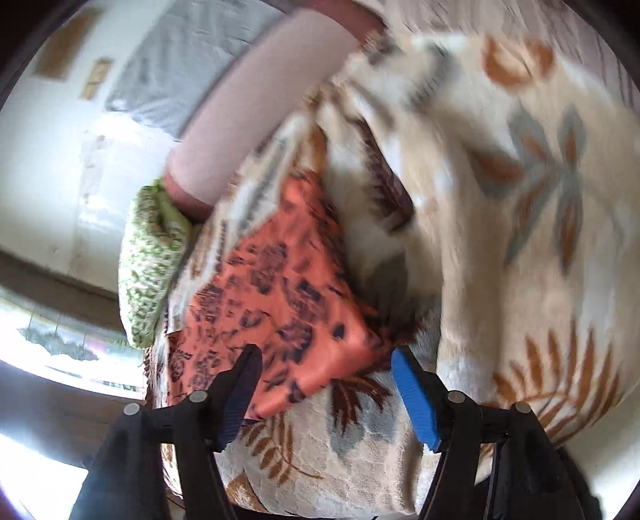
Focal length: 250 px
Measured from the camera, the point at (177, 260) is 61.8 cm away.
The distance between the lens and the point at (426, 437) is 6.4 cm.
From where the picture was taken, the point at (184, 281) is about 61.2 cm away.
The distance from the camera to the point at (172, 120) comes out to 52.5 cm.
Measured from the camera, the point at (166, 97) is 46.3 cm away.
Seen from the camera, the point at (128, 326) lies at a depth of 66.6 cm.
